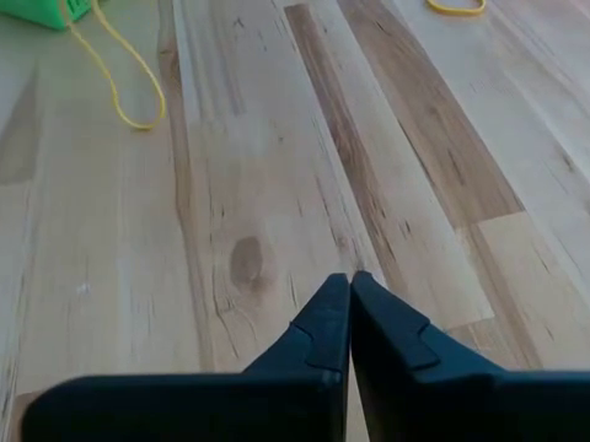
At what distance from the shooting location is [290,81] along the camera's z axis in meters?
0.277

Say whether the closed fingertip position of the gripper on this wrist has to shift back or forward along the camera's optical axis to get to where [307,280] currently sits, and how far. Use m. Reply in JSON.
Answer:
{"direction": "forward", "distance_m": 0.091}

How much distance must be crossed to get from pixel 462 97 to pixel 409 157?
0.214 feet

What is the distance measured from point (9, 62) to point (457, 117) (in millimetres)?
330

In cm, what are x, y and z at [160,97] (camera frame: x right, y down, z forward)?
(-9.2, -8.5, 27.7)

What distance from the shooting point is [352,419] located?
0.165 metres

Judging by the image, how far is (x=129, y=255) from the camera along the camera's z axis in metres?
0.214

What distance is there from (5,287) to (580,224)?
302 millimetres

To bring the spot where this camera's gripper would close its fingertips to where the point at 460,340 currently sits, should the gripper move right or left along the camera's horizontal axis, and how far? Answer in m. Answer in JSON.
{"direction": "right", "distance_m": 0.060}

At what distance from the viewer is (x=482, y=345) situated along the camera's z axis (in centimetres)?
17.6

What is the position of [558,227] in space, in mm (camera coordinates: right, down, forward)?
(140, 4, 203)

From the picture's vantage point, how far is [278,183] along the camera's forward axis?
0.760 feet

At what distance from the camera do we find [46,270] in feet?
0.698

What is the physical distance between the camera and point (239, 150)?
0.247 meters

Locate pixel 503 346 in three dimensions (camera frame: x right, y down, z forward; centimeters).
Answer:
(9.4, 5.7, 17.5)

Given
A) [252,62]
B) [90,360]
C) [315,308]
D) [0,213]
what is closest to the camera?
[315,308]

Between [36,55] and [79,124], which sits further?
[36,55]

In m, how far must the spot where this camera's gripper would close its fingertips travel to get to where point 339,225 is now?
0.107

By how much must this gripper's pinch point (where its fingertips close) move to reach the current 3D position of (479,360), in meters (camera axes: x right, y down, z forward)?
(0.013, 0.003, -0.048)

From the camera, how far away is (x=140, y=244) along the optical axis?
0.712ft

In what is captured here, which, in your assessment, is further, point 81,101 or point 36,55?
point 36,55

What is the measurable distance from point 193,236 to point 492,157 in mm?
178

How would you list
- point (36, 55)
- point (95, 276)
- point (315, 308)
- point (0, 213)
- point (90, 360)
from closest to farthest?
point (315, 308) < point (90, 360) < point (95, 276) < point (0, 213) < point (36, 55)

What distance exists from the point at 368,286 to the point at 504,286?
13.0cm

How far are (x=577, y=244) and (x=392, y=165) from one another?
105mm

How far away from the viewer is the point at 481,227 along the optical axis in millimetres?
207

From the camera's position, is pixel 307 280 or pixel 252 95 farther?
pixel 252 95
